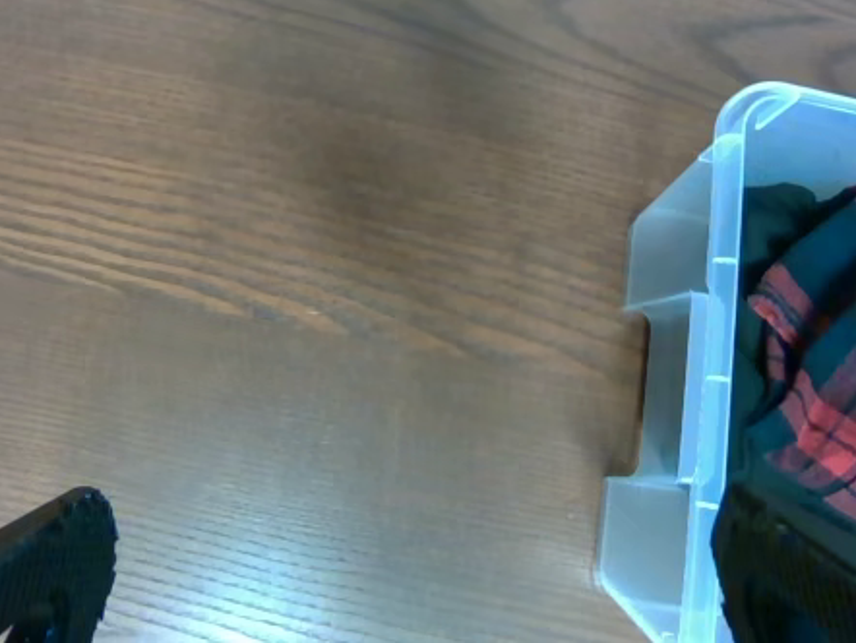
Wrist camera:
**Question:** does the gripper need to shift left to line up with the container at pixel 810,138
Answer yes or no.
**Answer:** No.

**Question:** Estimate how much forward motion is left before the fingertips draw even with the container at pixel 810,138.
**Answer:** Estimated 0.237 meters.

